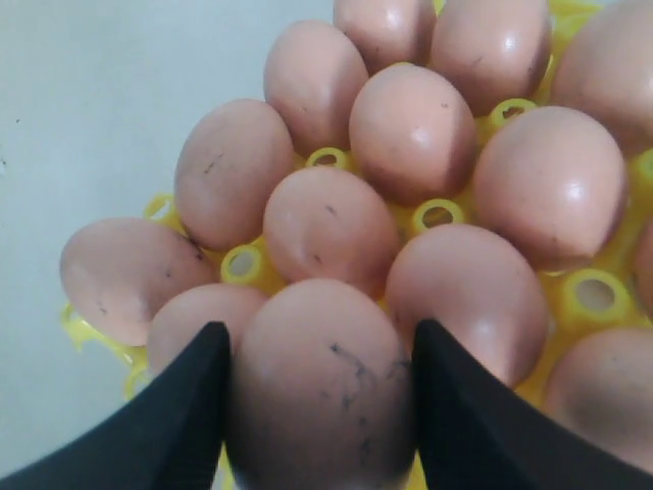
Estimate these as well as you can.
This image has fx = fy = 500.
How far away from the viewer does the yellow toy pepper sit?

I don't see the yellow toy pepper anywhere in the frame.

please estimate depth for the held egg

roughly 9cm

